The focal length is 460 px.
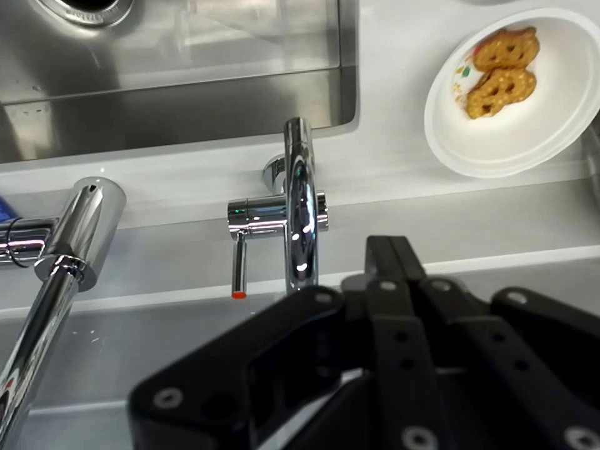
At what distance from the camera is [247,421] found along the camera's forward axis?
8.8 centimetres

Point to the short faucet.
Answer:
(300,213)

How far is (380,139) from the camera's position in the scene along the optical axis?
470 millimetres

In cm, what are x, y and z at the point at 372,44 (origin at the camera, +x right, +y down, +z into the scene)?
(6.4, -16.0, 40.6)

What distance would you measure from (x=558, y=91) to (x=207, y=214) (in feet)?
1.220

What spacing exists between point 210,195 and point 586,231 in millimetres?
389

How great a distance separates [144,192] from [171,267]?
0.289 feet

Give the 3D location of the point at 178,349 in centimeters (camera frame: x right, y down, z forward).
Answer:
(-11.1, 11.3, 41.8)

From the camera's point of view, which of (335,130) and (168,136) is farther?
(168,136)

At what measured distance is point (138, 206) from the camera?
508 mm

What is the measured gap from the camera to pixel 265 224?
0.425 meters

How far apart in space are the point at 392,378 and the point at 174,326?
385mm

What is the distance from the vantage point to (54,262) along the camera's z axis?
1.342ft

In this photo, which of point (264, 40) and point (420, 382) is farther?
point (264, 40)

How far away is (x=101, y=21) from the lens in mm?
554

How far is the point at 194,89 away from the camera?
1.965 feet

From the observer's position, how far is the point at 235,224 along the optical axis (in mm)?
424

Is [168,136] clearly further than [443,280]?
Yes
